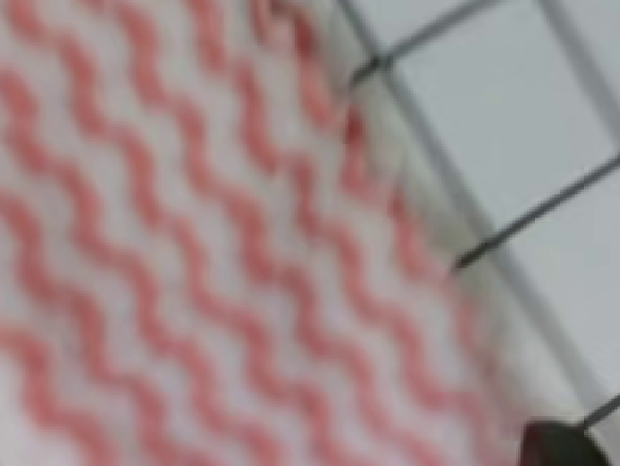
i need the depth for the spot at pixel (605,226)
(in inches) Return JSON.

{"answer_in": 9.6}

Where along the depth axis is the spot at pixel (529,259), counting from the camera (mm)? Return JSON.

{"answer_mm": 241}

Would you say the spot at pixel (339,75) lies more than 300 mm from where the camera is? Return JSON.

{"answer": false}

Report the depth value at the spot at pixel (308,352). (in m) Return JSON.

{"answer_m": 0.231}

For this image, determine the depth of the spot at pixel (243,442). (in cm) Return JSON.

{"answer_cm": 23.0}

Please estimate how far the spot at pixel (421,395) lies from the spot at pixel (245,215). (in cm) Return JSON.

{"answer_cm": 6.4}

